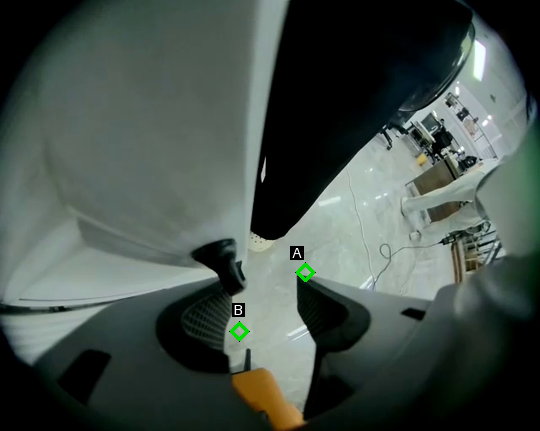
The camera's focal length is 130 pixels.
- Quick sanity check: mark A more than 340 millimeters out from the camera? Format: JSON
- {"value": true}
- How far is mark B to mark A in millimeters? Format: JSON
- {"value_mm": 427}
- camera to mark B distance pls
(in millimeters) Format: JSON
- {"value_mm": 468}
